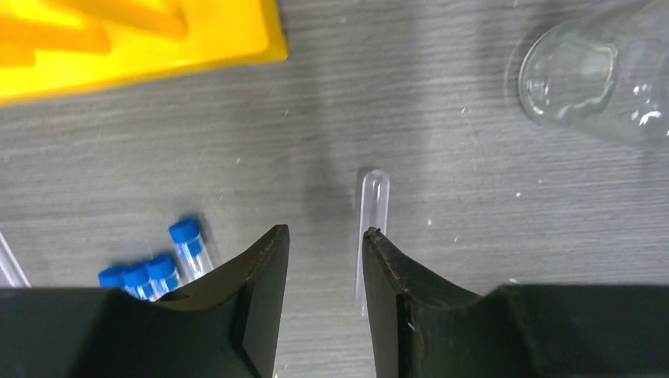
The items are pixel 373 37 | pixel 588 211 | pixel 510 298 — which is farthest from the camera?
pixel 588 211

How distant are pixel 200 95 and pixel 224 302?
11.6 cm

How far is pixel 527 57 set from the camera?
0.145m

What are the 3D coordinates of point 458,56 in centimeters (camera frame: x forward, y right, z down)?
(14.7, 5.6, -5.9)

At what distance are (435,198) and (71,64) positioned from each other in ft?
0.552

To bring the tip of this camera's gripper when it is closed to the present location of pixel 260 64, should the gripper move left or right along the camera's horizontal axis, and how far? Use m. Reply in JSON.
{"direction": "left", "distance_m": 0.027}

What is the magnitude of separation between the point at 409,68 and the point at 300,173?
0.069 meters

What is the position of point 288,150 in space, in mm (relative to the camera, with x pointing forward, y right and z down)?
(161, -20, -20)

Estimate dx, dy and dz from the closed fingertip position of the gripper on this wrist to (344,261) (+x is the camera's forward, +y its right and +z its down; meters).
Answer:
(0.030, 0.010, 0.018)

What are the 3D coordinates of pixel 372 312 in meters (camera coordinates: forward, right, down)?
(0.117, 0.015, 0.041)

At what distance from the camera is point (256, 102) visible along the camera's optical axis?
0.506 ft

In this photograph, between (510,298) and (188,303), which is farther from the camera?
(188,303)

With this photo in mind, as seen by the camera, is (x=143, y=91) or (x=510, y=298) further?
(x=143, y=91)

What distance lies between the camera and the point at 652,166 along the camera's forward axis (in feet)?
0.529

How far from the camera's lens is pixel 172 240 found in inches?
6.95

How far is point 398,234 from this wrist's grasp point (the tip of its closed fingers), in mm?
45

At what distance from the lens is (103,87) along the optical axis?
152mm

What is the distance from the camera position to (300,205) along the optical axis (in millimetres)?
170

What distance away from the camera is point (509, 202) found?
16.8 cm

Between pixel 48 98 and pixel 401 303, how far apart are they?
178mm

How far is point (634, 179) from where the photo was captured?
0.536ft

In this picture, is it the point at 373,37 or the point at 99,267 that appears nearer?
the point at 373,37

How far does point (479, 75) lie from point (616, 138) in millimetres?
73

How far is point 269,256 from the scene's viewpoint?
10.6 cm

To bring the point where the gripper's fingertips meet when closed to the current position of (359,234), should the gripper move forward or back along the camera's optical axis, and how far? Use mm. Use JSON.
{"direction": "forward", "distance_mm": 25}

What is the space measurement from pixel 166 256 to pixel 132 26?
0.378 ft

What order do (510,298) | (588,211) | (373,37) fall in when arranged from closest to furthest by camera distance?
1. (510,298)
2. (373,37)
3. (588,211)
